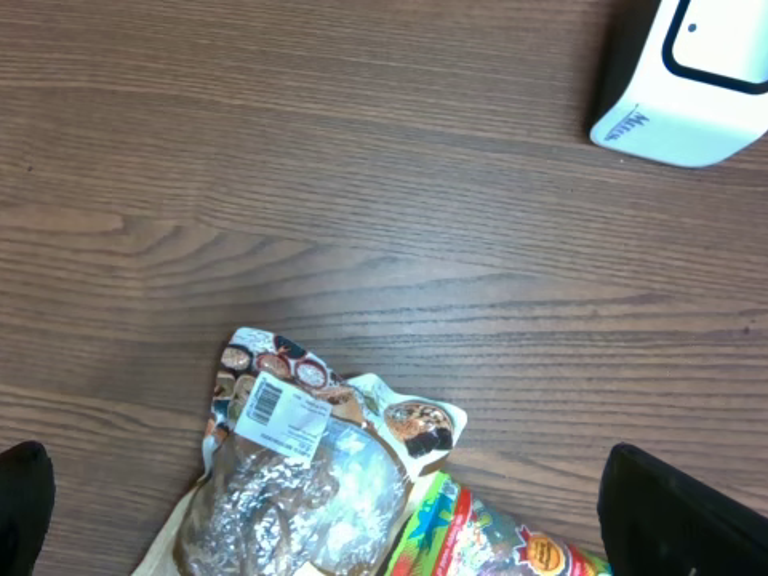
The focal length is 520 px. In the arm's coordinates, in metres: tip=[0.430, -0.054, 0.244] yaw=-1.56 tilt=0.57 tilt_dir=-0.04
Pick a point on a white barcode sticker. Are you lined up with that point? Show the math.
White barcode sticker: pixel (282, 421)
Spot straight below the gripper: (306, 385)
Error right in the image ≈ -0.014 m
Error up in the image ≈ -0.021 m
Image right, in the arm's axes = (cos(yaw), sin(yaw)) = (cos(-1.56), sin(-1.56)) = (0.011, -1.000)
Image up, in the arm's axes = (-sin(yaw), cos(yaw)) = (1.000, 0.011)
Move = error right × image right + error up × image up = -0.014 × (0.011, -1.000) + (-0.021) × (1.000, 0.011) = (-0.021, 0.014) m
Target = tip + move = (0.430, -0.054) + (-0.021, 0.014) = (0.409, -0.040) m
Length of the move = √((-0.021)² + 0.014²) = 0.025 m
Lined up (within 0.02 m)? 0.025 ≥ 0.02, so no
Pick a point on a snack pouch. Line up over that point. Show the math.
Snack pouch: pixel (328, 447)
Spot straight below the gripper: (306, 385)
Error right in the image ≈ 0.013 m
Error up in the image ≈ -0.035 m
Image right, in the arm's axes = (cos(yaw), sin(yaw)) = (cos(-1.56), sin(-1.56)) = (0.011, -1.000)
Image up, in the arm's axes = (-sin(yaw), cos(yaw)) = (1.000, 0.011)
Move = error right × image right + error up × image up = 0.013 × (0.011, -1.000) + (-0.035) × (1.000, 0.011) = (-0.035, -0.013) m
Target = tip + move = (0.430, -0.054) + (-0.035, -0.013) = (0.395, -0.067) m
Length of the move = √((-0.035)² + (-0.013)²) = 0.037 m
Already lined up (within 0.02 m)? 0.037 ≥ 0.02, so no
